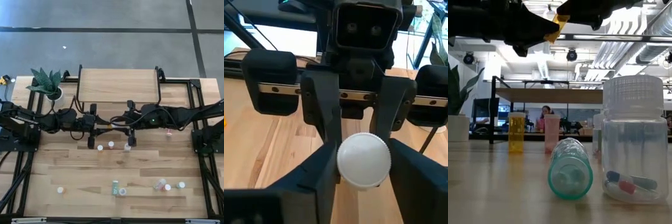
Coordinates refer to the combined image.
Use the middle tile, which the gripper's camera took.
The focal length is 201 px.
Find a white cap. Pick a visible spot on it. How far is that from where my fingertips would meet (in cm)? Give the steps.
Where the fingertips would meet: at (365, 146), depth ≈ 10.9 cm
White cap: at (364, 159), depth ≈ 9.3 cm
Forward = object depth − fingertip depth = 9.3 − 10.9 = -1.6 cm
Right of the fingertips ≈ -0.2 cm
Down from the fingertips ≈ 0.3 cm
Total distance = √(forward² + right² + down²) = √((-1.6)² + (-0.2)² + 0.3²) = 1.6 cm
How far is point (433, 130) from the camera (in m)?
0.34
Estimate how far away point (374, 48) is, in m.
0.17
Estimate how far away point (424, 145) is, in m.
0.36
